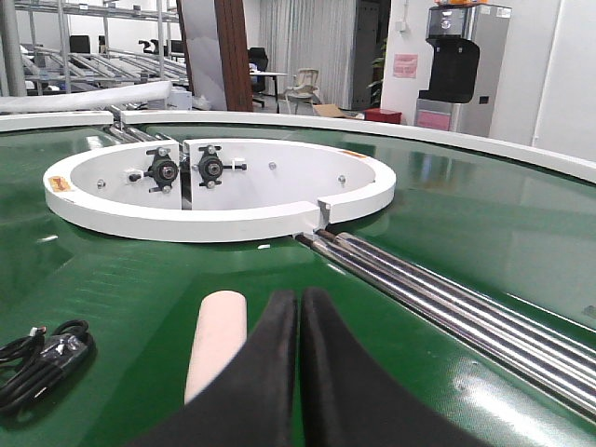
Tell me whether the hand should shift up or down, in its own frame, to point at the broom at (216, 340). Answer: down
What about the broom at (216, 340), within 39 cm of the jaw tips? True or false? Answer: true
